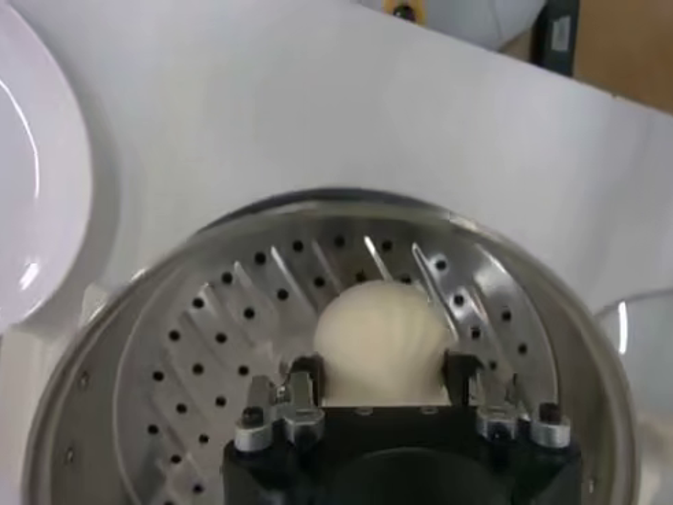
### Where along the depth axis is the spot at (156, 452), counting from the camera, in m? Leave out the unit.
0.287

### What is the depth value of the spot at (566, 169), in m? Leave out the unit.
0.412

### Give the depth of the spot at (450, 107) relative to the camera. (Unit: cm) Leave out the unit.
40.0

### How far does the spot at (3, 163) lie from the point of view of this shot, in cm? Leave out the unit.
38.6

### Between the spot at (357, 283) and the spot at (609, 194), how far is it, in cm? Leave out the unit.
30.0

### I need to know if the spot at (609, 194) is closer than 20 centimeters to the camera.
nope

